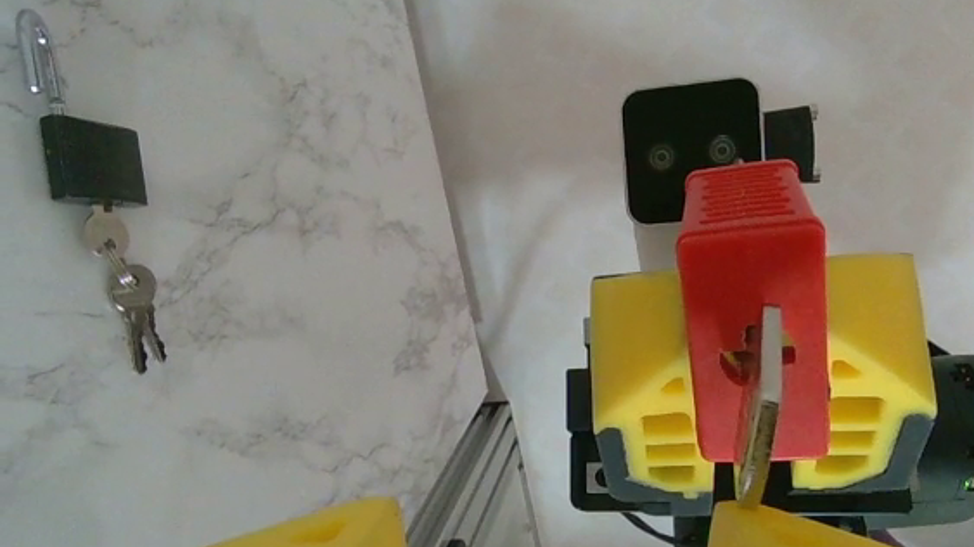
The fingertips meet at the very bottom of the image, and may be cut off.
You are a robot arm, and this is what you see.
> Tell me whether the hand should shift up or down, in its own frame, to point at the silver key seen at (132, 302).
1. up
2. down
2.
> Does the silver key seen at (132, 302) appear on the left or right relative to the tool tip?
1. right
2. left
2.
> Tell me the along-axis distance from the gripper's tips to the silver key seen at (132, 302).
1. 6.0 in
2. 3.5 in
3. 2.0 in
1.
